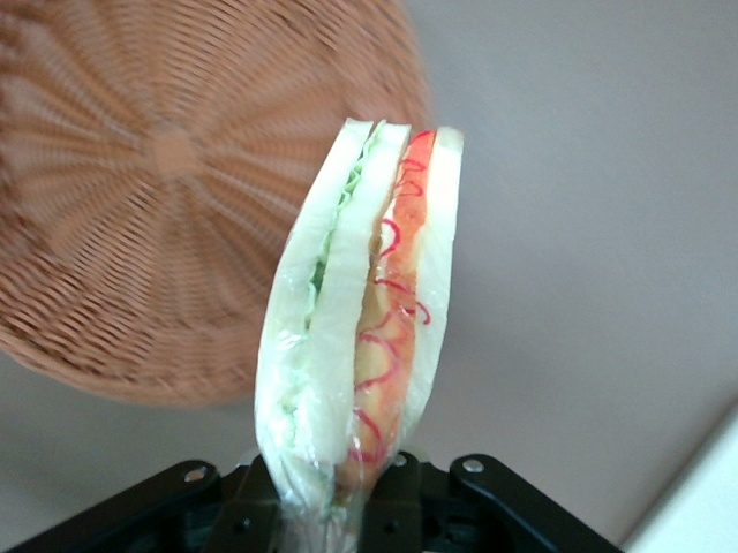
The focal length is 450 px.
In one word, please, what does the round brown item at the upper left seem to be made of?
Wicker
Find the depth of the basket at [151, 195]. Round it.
28 cm.
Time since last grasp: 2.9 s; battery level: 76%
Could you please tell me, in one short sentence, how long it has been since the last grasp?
It has been 2.9 s since the last grasp.
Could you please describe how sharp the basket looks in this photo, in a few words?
Soft and somewhat blurry
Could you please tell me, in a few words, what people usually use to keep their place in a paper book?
A bookmark
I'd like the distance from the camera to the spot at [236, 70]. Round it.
26 cm.
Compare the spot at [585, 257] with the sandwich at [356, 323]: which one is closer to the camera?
The sandwich at [356, 323].
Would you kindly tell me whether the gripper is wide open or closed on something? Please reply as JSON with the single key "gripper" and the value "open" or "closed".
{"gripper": "closed"}
